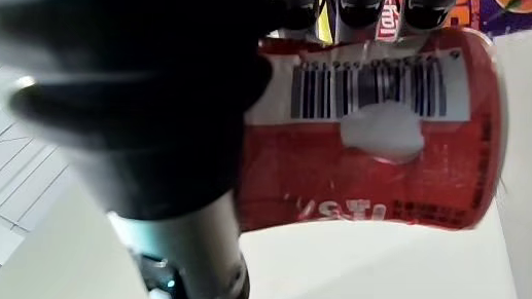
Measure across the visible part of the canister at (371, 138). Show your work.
Actual size ≈ 5.9 cm
Endpoints: (370, 41), (372, 219)
Size in pixels = √((372 - 370)² + (219 - 41)²) = 178 px
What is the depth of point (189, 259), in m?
0.08
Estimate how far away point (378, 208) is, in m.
0.10
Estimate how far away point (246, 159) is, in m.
0.09
